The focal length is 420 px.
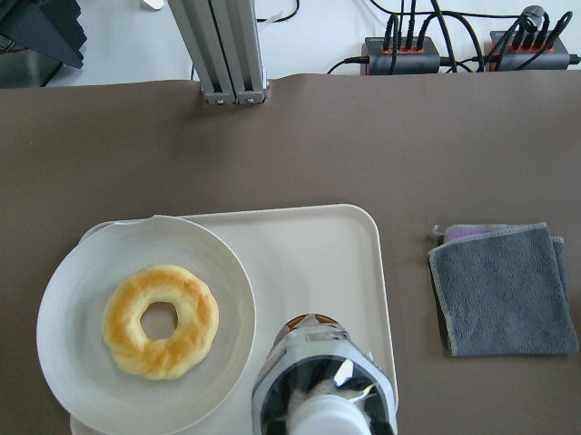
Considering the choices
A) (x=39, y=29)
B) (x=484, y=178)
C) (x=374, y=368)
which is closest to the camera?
(x=374, y=368)

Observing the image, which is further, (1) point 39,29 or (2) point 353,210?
(1) point 39,29

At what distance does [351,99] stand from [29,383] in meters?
0.443

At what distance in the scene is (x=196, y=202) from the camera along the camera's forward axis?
44.4 centimetres

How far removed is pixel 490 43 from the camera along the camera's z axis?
58.3 cm

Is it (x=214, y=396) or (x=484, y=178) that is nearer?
(x=214, y=396)

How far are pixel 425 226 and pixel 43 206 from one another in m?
0.404

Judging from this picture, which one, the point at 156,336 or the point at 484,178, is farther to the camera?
the point at 484,178

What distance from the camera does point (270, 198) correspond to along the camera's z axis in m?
0.445

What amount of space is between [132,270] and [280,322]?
157mm

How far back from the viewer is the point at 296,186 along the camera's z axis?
448 mm

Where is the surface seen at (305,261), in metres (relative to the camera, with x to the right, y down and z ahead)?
(0.014, 0.046, 0.430)

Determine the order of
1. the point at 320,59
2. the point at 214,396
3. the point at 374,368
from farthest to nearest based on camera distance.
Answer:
the point at 320,59 > the point at 214,396 > the point at 374,368

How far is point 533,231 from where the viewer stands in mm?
428

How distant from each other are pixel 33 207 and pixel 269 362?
36.0cm

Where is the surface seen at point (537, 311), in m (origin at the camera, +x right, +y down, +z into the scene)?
(0.242, 0.094, 0.412)

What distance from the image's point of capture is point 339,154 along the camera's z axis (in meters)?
0.455

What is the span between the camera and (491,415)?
40.1 centimetres

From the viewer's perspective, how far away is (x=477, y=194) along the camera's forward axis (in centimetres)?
44.6

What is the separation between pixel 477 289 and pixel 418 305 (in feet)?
0.196

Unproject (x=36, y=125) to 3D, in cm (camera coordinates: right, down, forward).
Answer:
(-28.2, -10.1, 46.4)

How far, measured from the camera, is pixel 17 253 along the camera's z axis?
436mm

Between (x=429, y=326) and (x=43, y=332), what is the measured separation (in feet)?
1.204
